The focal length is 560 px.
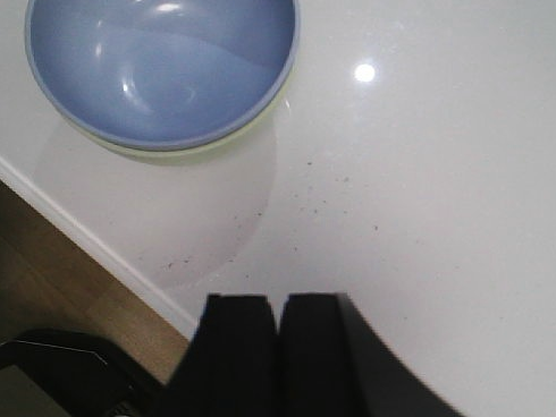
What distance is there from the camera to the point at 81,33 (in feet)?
1.00

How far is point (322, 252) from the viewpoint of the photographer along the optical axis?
0.31 m

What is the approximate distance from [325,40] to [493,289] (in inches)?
7.17

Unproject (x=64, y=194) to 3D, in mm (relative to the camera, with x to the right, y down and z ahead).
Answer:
(-125, -8, 324)

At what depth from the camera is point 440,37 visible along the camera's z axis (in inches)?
14.13

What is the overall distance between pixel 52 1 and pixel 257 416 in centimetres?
27.4

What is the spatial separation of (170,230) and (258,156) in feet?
0.22

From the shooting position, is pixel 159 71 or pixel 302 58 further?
pixel 302 58

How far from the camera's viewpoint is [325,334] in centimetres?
9.8

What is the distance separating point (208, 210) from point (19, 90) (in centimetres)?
14.5

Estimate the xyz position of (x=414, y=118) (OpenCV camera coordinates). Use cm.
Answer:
(8.3, -5.5, 34.0)

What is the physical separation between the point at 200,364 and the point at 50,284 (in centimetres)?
111.6

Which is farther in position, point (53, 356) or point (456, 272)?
point (53, 356)

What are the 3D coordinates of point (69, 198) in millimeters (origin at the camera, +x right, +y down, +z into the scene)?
(-121, -6, 323)

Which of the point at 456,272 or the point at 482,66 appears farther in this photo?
the point at 482,66

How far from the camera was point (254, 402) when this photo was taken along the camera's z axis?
7.9 cm

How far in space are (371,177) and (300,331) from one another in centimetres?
23.7

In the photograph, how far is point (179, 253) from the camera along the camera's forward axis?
31.3 cm

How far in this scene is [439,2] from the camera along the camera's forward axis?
0.37 m

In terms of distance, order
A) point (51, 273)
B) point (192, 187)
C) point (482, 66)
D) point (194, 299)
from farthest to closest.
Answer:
point (51, 273)
point (482, 66)
point (192, 187)
point (194, 299)

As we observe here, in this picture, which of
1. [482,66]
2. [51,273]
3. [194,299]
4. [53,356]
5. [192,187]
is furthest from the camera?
[51,273]

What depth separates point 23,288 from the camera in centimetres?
110.4

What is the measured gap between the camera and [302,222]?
31.9 centimetres
